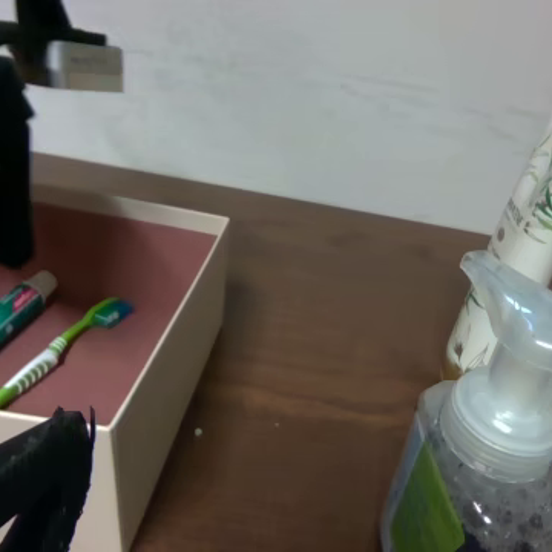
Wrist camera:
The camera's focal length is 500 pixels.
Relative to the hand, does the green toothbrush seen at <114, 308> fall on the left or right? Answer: Left
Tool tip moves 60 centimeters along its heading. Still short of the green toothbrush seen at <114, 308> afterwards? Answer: No
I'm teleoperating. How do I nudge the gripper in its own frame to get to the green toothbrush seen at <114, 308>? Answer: Left by 16.6 centimeters, down by 10.5 centimeters and forward by 25.1 centimeters
